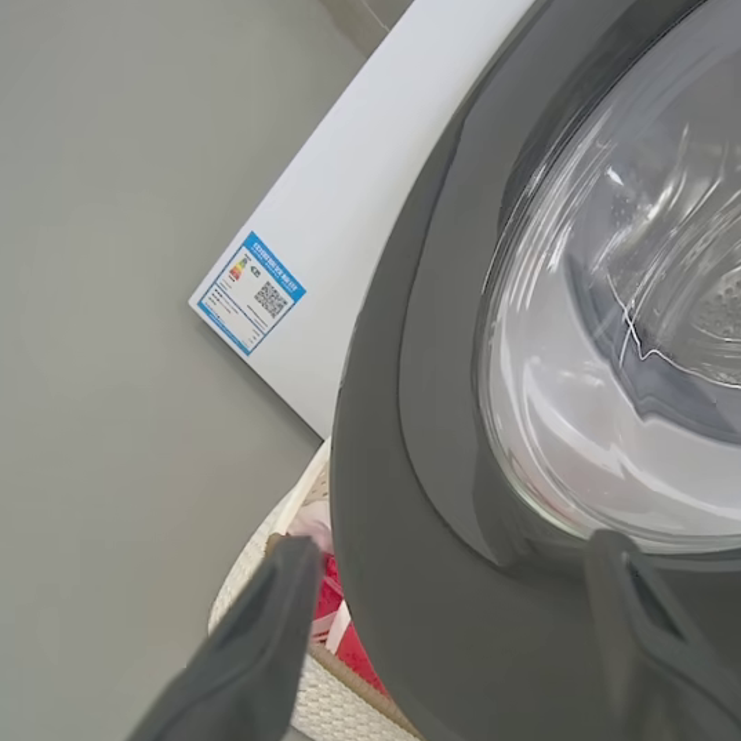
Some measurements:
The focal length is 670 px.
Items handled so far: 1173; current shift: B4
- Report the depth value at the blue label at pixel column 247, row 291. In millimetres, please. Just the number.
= 643
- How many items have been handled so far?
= 1173 items
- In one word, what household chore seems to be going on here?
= Laundry
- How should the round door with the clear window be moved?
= Swing it gently on its hinge by its rim, without forcing it or knocking the clear window.
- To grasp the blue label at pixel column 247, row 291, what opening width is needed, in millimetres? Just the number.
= 74
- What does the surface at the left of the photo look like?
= A plain, smooth grey floor
